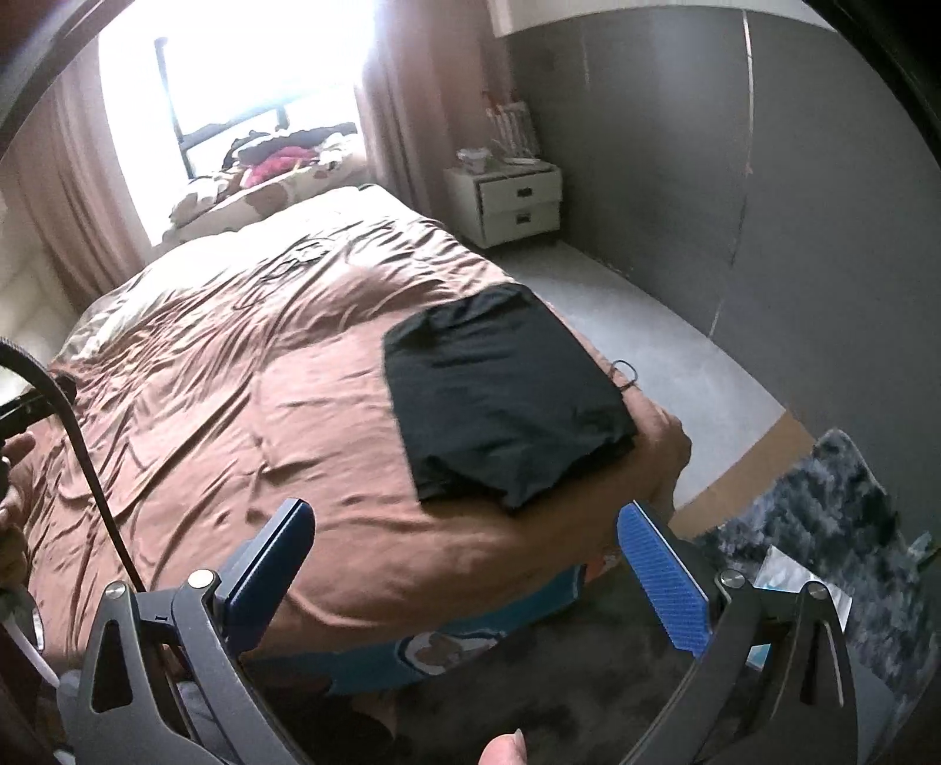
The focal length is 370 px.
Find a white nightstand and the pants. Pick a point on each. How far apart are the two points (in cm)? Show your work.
White nightstand: at (512, 203), depth ≈ 155.2 cm
Pants: at (500, 401), depth ≈ 41.5 cm
Gap across the image ≈ 93.3 cm
Depth gap = 155.2 − 41.5 = 113.7 cm
Distance = √(gap across the image² + depth gap²) = √(93.3² + 113.7²) = 147.1 cm
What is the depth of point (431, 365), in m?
0.471
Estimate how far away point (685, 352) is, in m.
1.159
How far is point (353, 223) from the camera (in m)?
0.943
